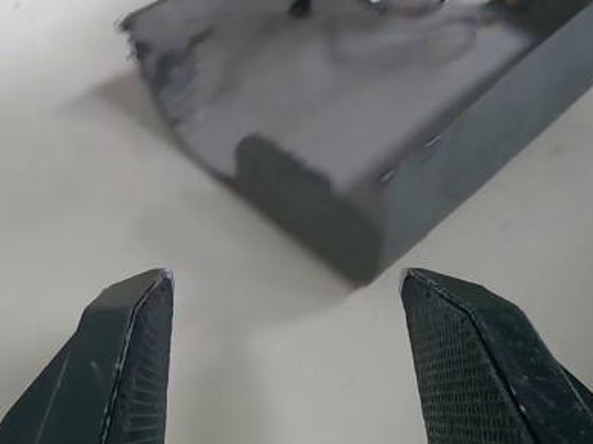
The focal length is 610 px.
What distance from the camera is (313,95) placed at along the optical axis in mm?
227

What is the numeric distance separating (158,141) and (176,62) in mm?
34

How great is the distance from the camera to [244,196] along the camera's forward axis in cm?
19.5

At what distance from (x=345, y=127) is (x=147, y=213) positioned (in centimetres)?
7.7

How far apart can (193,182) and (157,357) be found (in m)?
0.117

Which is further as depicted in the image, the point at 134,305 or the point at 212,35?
the point at 212,35

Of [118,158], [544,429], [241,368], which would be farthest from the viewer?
[118,158]

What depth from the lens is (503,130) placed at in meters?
0.195

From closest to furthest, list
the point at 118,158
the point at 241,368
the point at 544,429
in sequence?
the point at 544,429 → the point at 241,368 → the point at 118,158

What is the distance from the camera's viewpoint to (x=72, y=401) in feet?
0.210

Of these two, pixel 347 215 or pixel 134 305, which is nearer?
pixel 134 305

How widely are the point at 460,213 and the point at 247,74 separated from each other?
9.5 centimetres

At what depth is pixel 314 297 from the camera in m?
0.172

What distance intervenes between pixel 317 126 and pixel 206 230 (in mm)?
60

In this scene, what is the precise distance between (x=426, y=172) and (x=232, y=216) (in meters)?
0.060

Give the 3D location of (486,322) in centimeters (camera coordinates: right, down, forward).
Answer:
(2.4, 1.3, 7.9)

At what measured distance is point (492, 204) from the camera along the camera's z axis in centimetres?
20.0

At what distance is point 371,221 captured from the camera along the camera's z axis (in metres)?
0.162

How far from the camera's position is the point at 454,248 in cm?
18.7

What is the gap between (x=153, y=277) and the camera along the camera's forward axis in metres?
0.093

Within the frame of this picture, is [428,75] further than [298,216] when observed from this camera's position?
Yes

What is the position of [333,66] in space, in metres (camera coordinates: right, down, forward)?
(0.014, -0.060, 0.238)

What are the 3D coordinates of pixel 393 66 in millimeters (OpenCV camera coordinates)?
(37, -60, 241)
